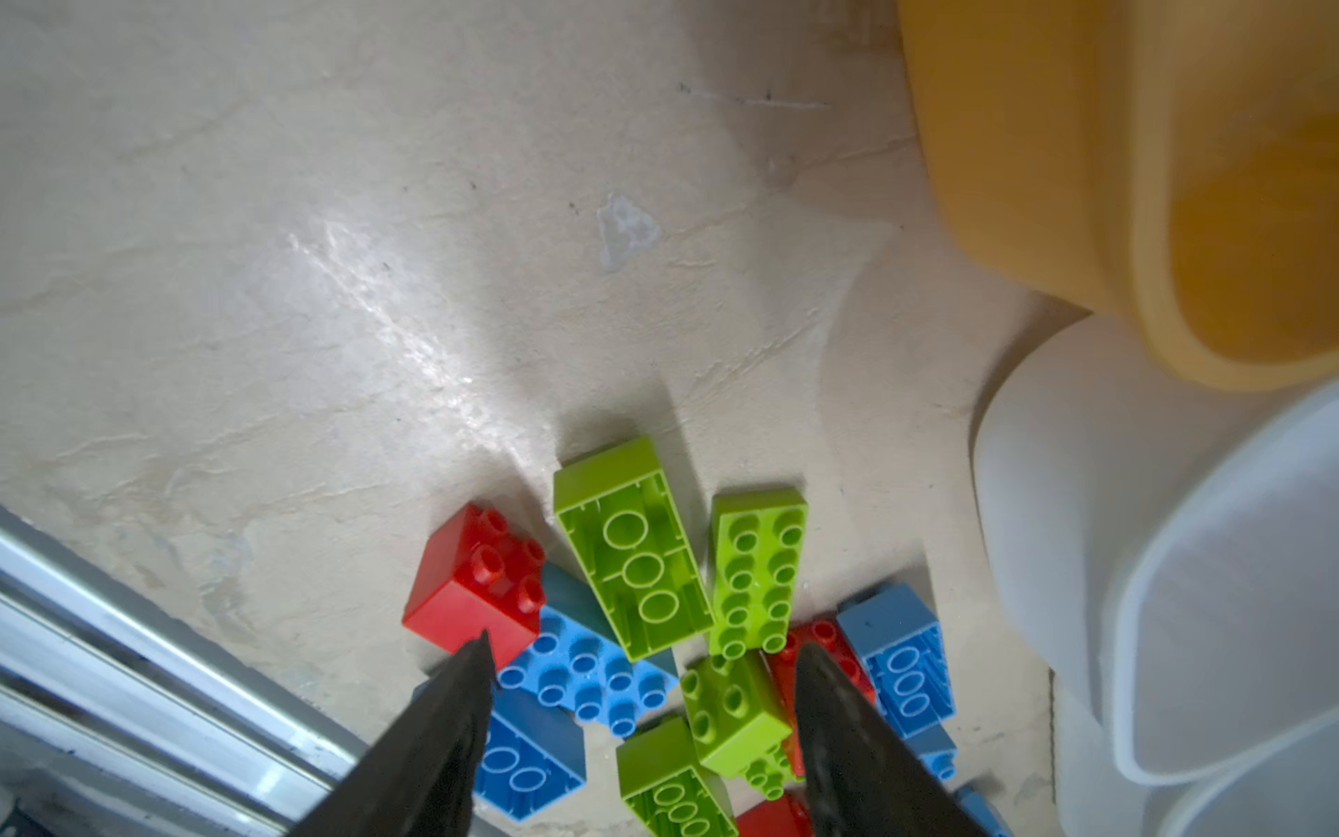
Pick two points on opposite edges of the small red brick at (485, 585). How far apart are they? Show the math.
True size ≈ 3.6 cm
Opposite edges: (421, 564), (545, 605)
Size in the image = sqrt((545 - 421)^2 + (605 - 564)^2) = 131 px
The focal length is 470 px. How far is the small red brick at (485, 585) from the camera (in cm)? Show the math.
Distance from the camera = focal length * true size / size in the image = 470 * 3.6 / 131 = 12.9 cm
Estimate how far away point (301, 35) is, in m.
0.096
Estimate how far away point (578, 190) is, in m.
0.116
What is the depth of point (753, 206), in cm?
12.5
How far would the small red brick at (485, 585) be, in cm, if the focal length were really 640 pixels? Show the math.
Distance from the camera = focal length * true size / size in the image = 640 * 3.6 / 131 = 17.6 cm
